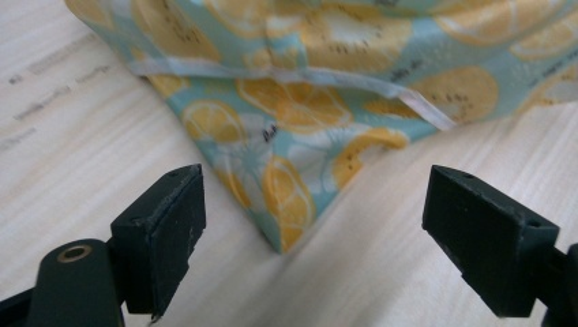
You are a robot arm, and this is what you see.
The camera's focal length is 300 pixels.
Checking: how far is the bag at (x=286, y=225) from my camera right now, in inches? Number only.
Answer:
4.5
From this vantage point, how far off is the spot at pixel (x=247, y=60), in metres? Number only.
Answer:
0.107
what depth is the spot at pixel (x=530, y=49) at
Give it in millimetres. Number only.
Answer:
115
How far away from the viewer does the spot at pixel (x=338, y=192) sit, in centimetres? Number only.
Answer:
13.2
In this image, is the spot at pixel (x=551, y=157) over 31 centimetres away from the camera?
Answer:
No.
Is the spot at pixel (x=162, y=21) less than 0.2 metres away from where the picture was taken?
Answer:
Yes.
